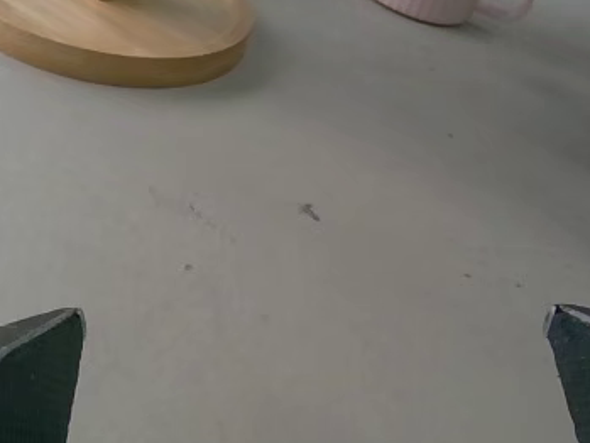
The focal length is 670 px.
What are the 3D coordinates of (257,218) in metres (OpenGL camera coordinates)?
(-0.012, 0.000, -0.212)

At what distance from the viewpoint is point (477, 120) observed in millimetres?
320

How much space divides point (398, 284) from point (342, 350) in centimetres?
3.8

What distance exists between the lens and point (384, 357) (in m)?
0.182

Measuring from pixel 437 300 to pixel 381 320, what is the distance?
0.96 inches

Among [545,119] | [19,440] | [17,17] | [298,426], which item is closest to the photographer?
[19,440]

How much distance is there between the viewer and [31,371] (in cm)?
7.8

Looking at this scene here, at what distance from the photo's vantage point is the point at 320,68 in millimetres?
311

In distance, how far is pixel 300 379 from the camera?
0.166 metres

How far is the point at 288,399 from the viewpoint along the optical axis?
159 millimetres

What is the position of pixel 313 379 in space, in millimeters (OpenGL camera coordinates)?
(5, -40, -167)

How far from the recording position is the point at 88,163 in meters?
0.207

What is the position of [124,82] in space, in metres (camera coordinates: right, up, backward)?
(-0.063, 0.051, -0.249)

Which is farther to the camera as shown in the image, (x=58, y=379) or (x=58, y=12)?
(x=58, y=12)

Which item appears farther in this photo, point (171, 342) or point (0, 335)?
point (171, 342)

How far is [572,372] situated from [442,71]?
27.4 centimetres

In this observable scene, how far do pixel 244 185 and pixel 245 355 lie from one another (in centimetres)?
7.3

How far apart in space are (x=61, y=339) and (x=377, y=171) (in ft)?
0.594

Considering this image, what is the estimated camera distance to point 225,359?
16.4 centimetres

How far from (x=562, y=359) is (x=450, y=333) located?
9.7 centimetres

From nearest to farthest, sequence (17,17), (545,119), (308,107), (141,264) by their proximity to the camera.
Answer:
(141,264) → (17,17) → (308,107) → (545,119)

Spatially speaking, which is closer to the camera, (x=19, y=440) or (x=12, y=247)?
(x=19, y=440)

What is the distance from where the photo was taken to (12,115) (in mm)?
213
